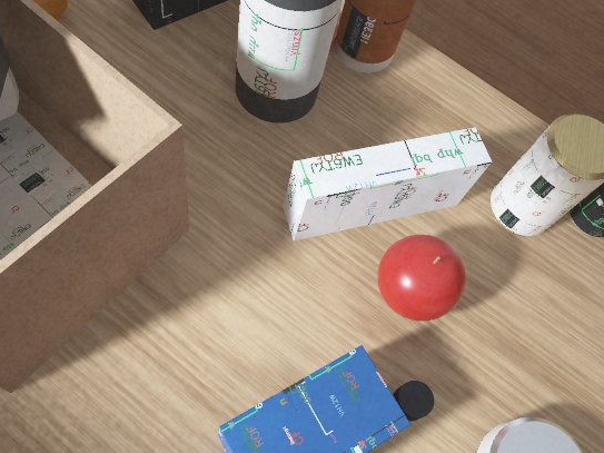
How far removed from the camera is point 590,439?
0.527 metres

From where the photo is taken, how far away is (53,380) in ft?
1.589

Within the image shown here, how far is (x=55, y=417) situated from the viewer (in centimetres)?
47.2

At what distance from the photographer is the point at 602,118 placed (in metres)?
1.842

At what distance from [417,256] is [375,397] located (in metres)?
0.122

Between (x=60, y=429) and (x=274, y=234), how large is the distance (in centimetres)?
24.5

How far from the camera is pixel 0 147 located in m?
0.551

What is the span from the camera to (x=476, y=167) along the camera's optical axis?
0.535 m

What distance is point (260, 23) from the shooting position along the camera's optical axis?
1.663ft

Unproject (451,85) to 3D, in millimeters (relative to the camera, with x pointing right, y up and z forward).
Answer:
(167, 158, 677)

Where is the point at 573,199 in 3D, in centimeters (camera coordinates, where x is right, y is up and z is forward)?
(23.9, 2.3, 53.2)

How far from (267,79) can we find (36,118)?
0.753 ft

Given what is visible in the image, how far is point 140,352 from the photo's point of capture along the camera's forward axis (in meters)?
0.504

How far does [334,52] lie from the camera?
0.673 meters

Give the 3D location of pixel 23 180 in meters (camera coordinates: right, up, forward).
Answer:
(-0.252, 0.041, 0.540)
